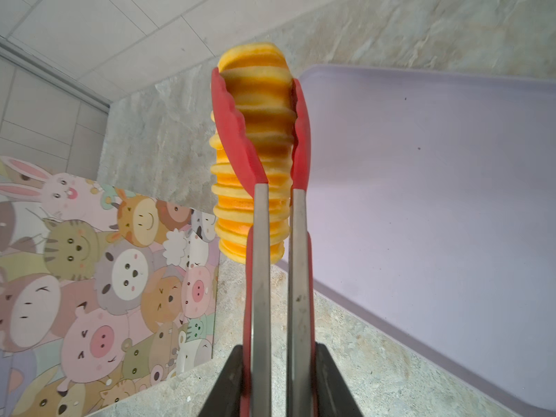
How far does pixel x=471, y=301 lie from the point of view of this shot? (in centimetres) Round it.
22 centimetres.
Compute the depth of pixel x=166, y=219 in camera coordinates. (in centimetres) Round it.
30 centimetres.
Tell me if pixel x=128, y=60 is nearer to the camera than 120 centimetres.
Yep.
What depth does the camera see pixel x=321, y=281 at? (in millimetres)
285 millimetres.
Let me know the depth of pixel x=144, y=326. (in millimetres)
258 millimetres.
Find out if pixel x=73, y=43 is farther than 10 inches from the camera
Yep.
